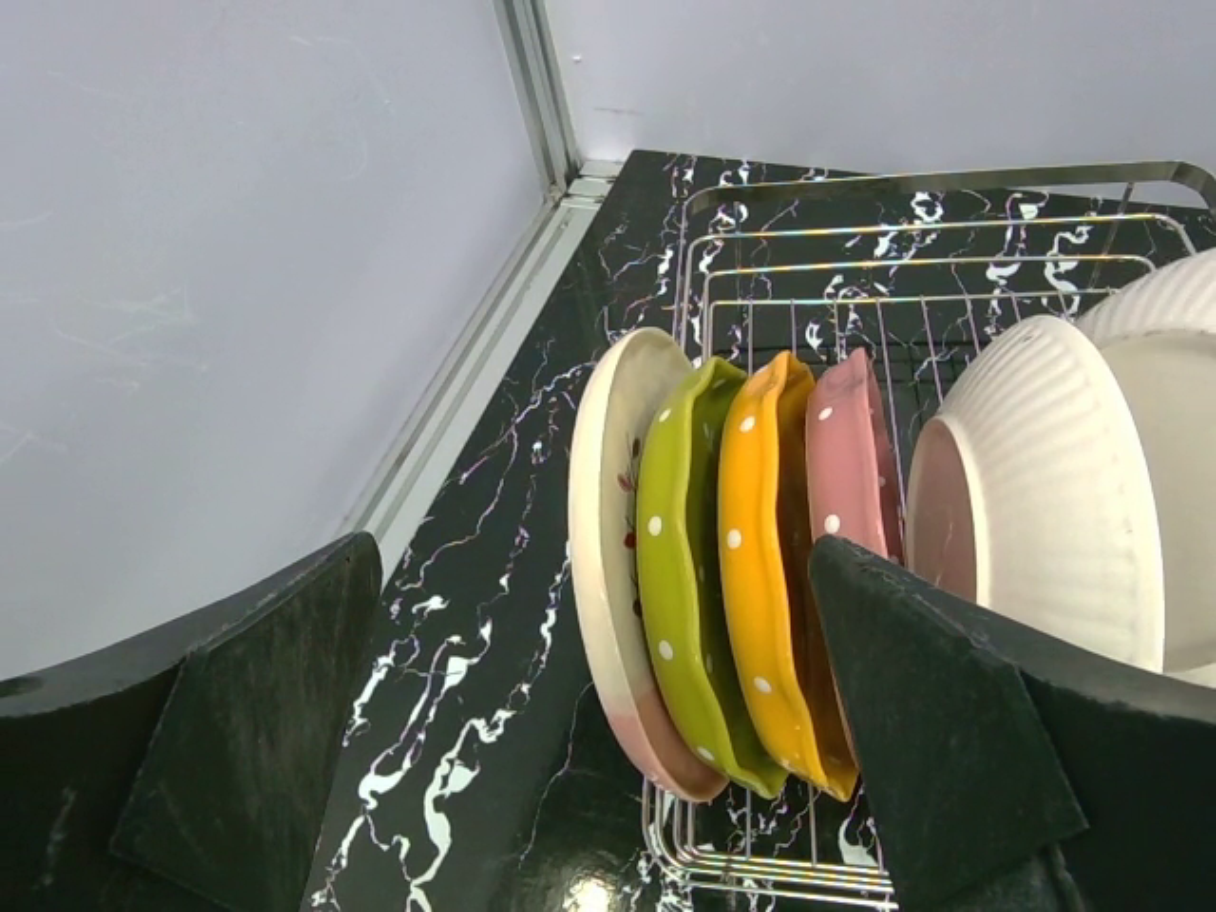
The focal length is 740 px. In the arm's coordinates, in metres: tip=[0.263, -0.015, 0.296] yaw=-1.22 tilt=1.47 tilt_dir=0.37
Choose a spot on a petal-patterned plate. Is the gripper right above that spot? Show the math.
Petal-patterned plate: pixel (677, 485)
Going straight down, the gripper lands at: (663, 738)
Offset right in the picture ~ 0.012 m
Offset up in the picture ~ 0.076 m
Picture right, in the arm's axes = (cos(yaw), sin(yaw)) = (cos(-1.22), sin(-1.22)) = (0.344, -0.939)
Picture up, in the arm's axes = (-sin(yaw), cos(yaw)) = (0.939, 0.344)
Move = offset right * picture right + offset up * picture up = 0.012 * (0.344, -0.939) + 0.076 * (0.939, 0.344) = (0.075, 0.015) m
Target = tip + move = (0.263, -0.015) + (0.075, 0.015) = (0.338, 0.000) m
Length of the move = sqrt(0.075**2 + 0.015**2) = 0.076 m
Lined up (within 0.02 m)? 0.076 >= 0.02, so no
